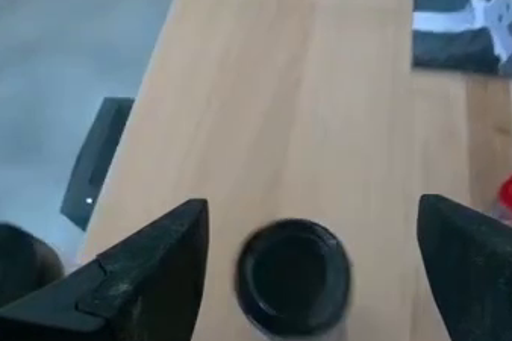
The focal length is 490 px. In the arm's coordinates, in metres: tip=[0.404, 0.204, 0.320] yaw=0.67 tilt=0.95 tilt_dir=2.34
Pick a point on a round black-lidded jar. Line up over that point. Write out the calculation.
Round black-lidded jar: pixel (291, 281)
Spot straight below the gripper: (327, 308)
Gap right in the picture ≈ -0.013 m
Gap up in the picture ≈ 0.009 m
Picture right, in the arm's axes = (cos(yaw), sin(yaw)) = (cos(0.67), sin(0.67)) = (0.784, 0.621)
Picture up, in the arm's axes = (-sin(yaw), cos(yaw)) = (-0.621, 0.784)
Move = gap right × picture right + gap up × picture up = -0.013 × (0.784, 0.621) + 0.009 × (-0.621, 0.784) = (-0.016, -0.001) m
Target = tip + move = (0.404, 0.204) + (-0.016, -0.001) = (0.388, 0.203) m
Length of the move = √((-0.016)² + (-0.001)²) = 0.016 m
Already lined up (within 0.02 m)? 0.016 < 0.02, so yes
